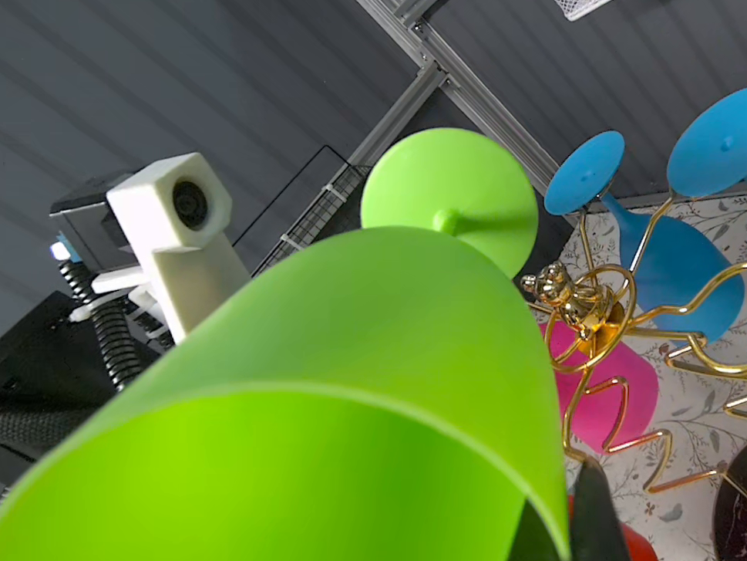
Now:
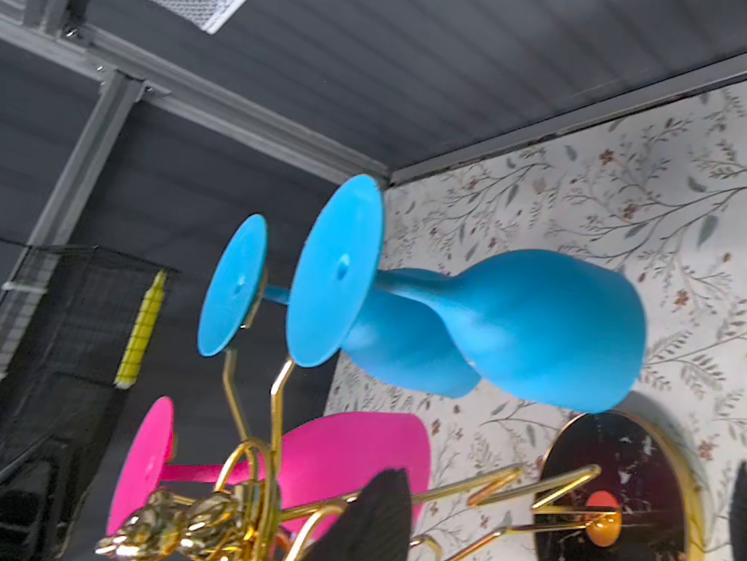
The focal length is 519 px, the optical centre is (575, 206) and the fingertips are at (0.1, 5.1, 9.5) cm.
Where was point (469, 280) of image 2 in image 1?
out of view
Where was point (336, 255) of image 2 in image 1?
[720, 135]
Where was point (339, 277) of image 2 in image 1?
[723, 150]
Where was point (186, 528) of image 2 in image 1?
[572, 294]
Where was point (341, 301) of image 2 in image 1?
[724, 166]
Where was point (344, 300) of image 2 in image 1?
[734, 159]
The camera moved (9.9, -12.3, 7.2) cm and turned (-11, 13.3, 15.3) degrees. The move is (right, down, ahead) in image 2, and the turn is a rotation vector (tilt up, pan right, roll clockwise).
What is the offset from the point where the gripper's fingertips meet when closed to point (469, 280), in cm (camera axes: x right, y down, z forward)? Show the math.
Same point in image 1: out of view, so can't triangulate
Estimated depth ≈ 25.3 cm
Right of the camera ≈ -5.2 cm
Down from the camera ≈ 3.4 cm
From the fingertips = (right, down, depth) - fingertips = (-5.2, 3.4, 25.3) - (0.1, 5.1, 9.5) = (-5.3, -1.7, 15.8) cm
Between the fingers? no
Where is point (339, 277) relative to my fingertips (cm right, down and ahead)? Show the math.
Same point in image 1: (723, 150)
Lens distortion: small
With the camera's turn undone = (723, 150) rotated by (11, -13.3, -15.3) degrees = (570, 28)
Disparity in y = 28 - 277 = -249 px
Pixels from centre = 28 - 206 = -178 px
Depth = (focal length * move down - pixels from centre * move ahead) / disparity = (519 * (-12.3) - (-178) * 7.2) / (-249) = (-6383.7 - (-1281.6)) / (-249) = -5102.1 / (-249) = 20.5 cm
Right of the camera ≈ -9.3 cm
Down from the camera ≈ 2.6 cm
From the fingertips = (right, down, depth) - fingertips = (-9.3, 2.6, 20.5) - (0.1, 5.1, 9.5) = (-9.4, -2.5, 11.0) cm
Between the fingers? no
